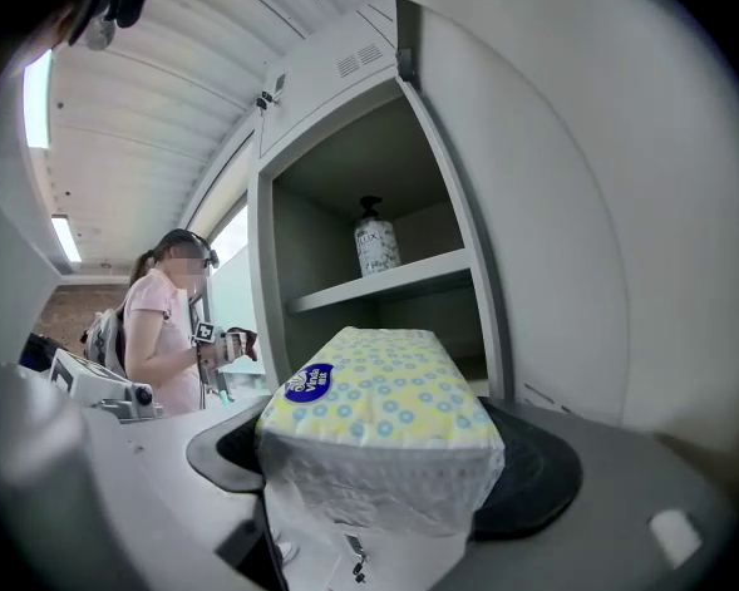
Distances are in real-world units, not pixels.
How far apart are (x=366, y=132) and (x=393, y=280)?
22.2cm

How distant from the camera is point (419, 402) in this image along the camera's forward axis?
7.4cm

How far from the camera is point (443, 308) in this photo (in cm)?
51.5

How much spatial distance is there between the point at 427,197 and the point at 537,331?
1.447 feet

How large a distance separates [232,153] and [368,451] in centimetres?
213.8

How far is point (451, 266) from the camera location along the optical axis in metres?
0.18

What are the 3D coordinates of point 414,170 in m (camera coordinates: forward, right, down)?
(0.329, 0.087, -0.246)

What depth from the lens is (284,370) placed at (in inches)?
9.20

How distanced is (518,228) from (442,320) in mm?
463

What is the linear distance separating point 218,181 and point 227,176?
0.13m

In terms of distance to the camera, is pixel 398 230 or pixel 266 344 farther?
pixel 398 230

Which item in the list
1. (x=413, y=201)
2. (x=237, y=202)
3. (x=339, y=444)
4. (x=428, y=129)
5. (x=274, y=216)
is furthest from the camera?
(x=237, y=202)

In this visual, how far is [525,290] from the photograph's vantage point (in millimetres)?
90

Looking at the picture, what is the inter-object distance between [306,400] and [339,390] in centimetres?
1.6

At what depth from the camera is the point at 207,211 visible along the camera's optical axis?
67.14 inches

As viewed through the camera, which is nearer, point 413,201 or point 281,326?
point 281,326

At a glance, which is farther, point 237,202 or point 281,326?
point 237,202

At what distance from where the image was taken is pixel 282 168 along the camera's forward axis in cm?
25.4

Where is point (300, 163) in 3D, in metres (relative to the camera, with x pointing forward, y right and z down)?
(0.256, -0.108, -0.207)

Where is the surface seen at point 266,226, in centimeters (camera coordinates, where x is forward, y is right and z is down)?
(25.3, -15.2, -10.3)

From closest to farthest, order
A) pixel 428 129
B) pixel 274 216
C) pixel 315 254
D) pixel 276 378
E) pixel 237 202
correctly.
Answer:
pixel 428 129
pixel 276 378
pixel 274 216
pixel 315 254
pixel 237 202

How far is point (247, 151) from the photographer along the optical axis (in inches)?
47.15

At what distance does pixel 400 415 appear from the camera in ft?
0.22
